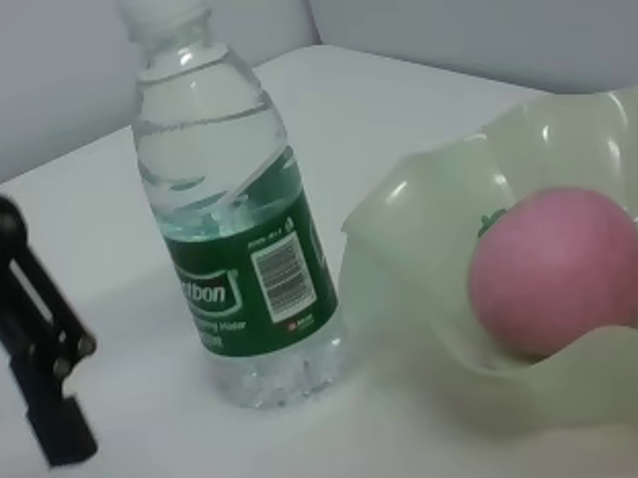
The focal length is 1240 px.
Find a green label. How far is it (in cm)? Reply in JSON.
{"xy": [259, 288], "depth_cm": 47.4}
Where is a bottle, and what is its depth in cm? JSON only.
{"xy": [218, 165], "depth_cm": 46.0}
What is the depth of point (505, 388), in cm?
41.1
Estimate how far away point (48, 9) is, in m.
0.86
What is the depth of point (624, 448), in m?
0.42
